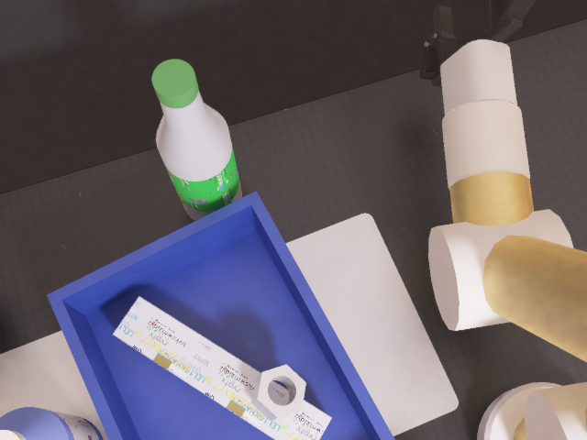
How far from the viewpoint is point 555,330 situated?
1.399ft

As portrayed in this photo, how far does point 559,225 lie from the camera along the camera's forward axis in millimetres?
531

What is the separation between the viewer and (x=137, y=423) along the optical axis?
0.635 metres

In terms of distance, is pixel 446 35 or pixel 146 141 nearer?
pixel 446 35

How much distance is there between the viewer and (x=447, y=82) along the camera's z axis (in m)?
0.608

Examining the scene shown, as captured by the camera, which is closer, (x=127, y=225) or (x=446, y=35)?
(x=446, y=35)

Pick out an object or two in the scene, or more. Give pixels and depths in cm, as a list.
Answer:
- bottle (193, 142): 54.5 cm

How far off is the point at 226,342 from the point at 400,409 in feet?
0.558

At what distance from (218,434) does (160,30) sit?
0.661 meters

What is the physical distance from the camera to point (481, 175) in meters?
0.550

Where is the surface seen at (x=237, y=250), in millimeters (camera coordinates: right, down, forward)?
(-55, 30, 687)

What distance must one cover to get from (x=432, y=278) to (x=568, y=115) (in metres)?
0.273

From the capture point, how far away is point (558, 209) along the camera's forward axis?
0.702 m

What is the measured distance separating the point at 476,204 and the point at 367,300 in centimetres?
17.0

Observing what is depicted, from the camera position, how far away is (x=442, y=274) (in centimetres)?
55.4

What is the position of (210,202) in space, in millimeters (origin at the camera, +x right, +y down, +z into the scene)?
(-75, -16, 639)

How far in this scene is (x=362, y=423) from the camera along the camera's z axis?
0.623 m

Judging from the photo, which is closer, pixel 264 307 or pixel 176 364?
pixel 176 364
